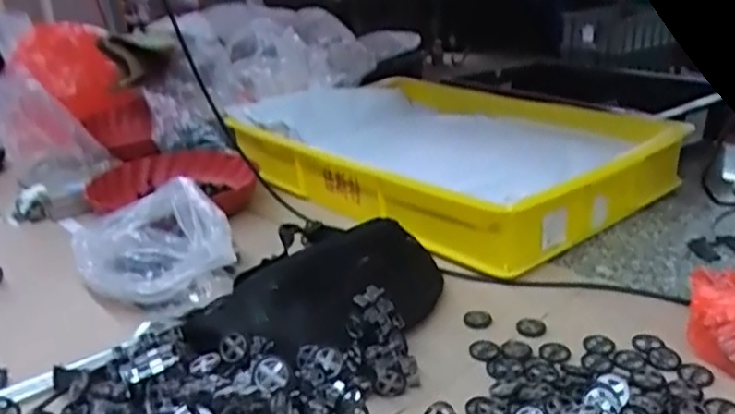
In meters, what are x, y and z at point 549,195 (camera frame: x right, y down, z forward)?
(0.197, -0.012, 0.716)

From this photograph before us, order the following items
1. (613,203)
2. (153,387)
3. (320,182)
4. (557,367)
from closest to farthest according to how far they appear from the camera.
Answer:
(153,387)
(557,367)
(613,203)
(320,182)

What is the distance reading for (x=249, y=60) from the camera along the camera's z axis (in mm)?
1350

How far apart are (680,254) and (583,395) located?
0.334m

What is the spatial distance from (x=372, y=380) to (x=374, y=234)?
16.7 cm

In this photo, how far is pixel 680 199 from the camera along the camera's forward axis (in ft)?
2.923

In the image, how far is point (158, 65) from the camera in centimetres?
122.6

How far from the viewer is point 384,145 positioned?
1237 mm

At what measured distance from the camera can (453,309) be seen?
67.3 centimetres

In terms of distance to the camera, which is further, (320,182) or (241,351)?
(320,182)

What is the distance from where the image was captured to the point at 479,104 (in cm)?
124.1

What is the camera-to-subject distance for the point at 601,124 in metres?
0.974

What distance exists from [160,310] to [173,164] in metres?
0.372

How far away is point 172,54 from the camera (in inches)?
47.54

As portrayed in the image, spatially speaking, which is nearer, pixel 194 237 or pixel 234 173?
pixel 194 237

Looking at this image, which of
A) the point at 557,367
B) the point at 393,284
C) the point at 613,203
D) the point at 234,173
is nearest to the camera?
the point at 557,367

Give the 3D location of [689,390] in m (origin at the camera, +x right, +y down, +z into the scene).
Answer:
(0.260, 0.148, 0.536)

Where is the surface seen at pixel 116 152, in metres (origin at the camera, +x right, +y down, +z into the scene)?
(-0.426, -0.092, 1.127)

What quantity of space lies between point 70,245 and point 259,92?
0.513 meters

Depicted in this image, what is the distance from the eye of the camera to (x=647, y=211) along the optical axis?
0.868 meters

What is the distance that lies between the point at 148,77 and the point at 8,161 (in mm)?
297

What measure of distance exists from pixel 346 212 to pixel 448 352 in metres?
0.360
